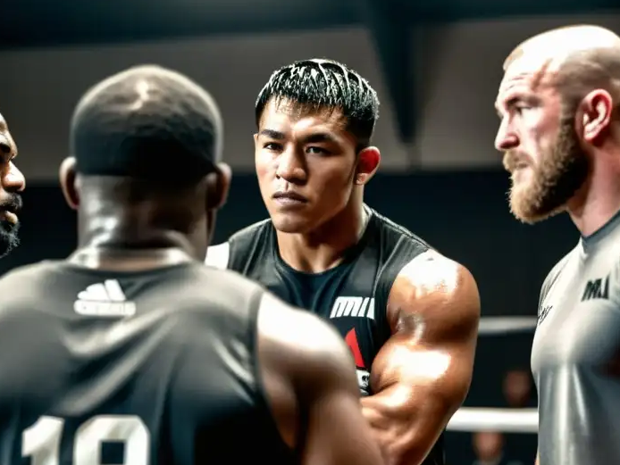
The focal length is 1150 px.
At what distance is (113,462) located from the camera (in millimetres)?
1537

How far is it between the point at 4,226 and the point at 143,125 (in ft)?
4.78

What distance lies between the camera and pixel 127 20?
9.20m

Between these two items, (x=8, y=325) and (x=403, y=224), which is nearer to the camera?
(x=8, y=325)

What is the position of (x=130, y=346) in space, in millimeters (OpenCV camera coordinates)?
(-245, 157, 1566)

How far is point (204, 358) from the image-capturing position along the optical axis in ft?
5.07

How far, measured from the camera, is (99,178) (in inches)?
64.4

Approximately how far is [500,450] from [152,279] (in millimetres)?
5970

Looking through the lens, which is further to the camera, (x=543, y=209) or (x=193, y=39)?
(x=193, y=39)

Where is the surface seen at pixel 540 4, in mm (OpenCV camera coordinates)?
(1684, -1669, 8546)

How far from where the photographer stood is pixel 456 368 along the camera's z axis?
2.69 metres

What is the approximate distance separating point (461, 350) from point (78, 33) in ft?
24.6

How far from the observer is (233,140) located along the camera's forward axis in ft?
30.2

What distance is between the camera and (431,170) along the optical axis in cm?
853

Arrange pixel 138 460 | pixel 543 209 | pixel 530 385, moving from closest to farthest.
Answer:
pixel 138 460
pixel 543 209
pixel 530 385

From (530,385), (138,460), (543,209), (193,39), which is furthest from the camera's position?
(193,39)

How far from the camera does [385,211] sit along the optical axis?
27.8ft

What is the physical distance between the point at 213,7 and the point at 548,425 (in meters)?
6.89

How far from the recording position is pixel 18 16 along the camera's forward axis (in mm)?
9161

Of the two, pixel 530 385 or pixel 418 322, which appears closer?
pixel 418 322

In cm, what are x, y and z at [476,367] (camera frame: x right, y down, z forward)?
(121, 98, 839)

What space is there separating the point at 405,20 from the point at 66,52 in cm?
305

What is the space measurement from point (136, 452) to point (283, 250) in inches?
56.5
